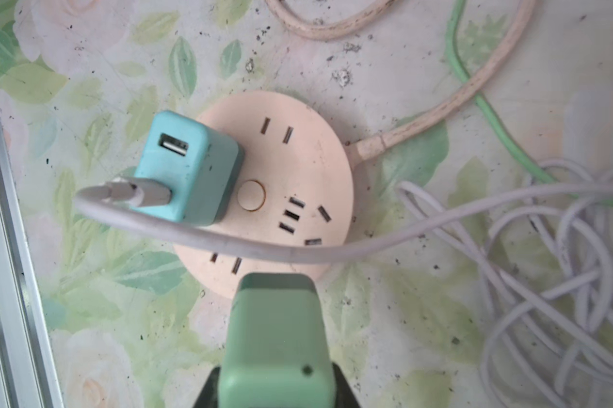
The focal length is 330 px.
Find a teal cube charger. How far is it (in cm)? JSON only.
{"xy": [276, 401], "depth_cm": 7.0}
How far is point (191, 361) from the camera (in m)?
0.199
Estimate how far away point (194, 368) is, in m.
0.198
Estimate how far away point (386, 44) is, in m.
0.180
